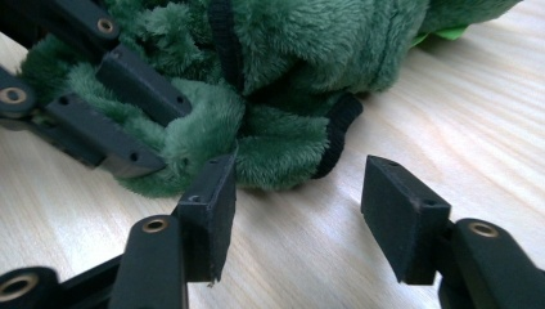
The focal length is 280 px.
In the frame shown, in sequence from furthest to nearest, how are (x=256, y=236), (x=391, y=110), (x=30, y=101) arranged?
(x=391, y=110), (x=256, y=236), (x=30, y=101)

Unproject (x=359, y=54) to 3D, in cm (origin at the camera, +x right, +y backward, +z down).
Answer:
(3.3, -10.5, -3.8)

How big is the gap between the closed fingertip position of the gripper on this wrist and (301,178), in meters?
0.008

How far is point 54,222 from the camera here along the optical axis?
0.123m

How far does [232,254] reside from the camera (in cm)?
10.9

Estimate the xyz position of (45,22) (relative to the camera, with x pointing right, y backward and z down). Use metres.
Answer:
(-0.086, -0.105, -0.050)

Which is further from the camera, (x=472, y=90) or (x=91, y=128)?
(x=472, y=90)

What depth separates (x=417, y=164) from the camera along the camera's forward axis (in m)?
0.122

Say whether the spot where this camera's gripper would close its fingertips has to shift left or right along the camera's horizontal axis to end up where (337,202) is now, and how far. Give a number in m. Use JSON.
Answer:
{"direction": "right", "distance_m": 0.018}

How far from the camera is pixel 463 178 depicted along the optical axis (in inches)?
4.59

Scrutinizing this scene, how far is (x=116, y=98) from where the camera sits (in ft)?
0.372

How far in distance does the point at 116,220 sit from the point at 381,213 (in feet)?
0.352

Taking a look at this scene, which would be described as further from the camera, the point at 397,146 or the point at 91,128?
the point at 397,146

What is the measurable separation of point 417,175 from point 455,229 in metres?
0.062

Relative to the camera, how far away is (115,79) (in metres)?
0.107

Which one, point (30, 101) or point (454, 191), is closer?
point (30, 101)

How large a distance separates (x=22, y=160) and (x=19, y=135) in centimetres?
1.9

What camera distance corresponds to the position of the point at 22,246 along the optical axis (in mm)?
118

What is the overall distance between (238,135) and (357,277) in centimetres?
7.2

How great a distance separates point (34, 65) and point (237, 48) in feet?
0.262

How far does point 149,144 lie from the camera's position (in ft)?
0.358

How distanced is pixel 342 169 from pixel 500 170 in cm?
6.6

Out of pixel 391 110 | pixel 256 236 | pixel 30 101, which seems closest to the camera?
pixel 30 101

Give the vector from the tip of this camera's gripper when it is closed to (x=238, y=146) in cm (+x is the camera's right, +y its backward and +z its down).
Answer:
(-2.2, -0.1, -1.0)

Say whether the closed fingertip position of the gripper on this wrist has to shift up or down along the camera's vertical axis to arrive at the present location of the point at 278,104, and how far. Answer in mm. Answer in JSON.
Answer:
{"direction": "up", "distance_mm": 28}

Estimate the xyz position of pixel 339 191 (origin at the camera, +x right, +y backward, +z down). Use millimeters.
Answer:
(29, -118, 16)

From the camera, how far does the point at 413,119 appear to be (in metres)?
0.134
